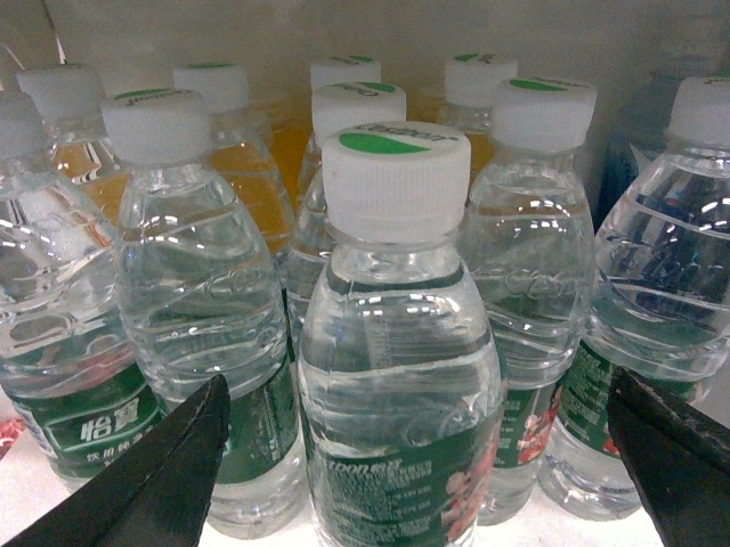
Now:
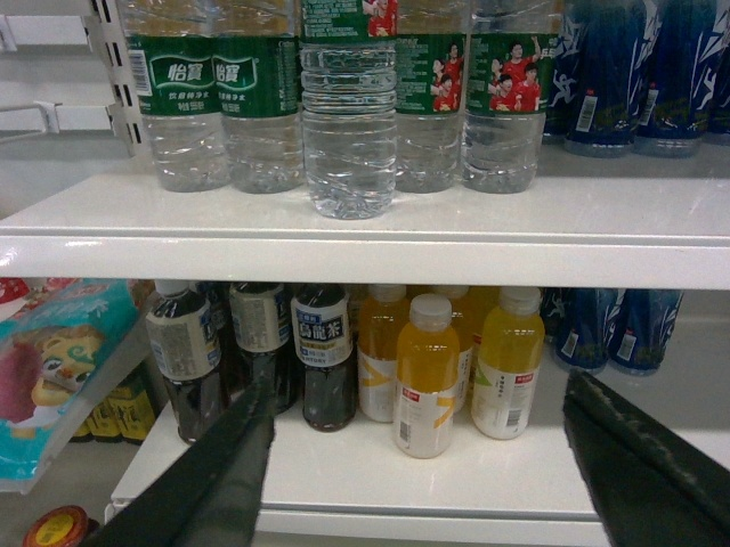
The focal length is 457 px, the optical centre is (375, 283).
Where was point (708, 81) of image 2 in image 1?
out of view
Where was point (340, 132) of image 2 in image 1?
out of view
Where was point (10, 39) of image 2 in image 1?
out of view
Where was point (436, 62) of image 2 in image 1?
[531, 416]
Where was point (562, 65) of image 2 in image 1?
hidden
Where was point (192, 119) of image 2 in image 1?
hidden
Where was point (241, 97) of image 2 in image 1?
hidden
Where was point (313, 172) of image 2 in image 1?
out of view
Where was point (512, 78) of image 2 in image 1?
hidden
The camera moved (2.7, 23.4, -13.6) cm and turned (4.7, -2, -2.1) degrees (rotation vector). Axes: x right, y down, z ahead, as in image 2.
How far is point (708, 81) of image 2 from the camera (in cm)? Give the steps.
In image 1: out of view, so can't triangulate
Depth by eye ~ 45.2 cm
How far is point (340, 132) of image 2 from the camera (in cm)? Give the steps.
In image 1: out of view, so can't triangulate
Depth by eye ~ 29.6 cm
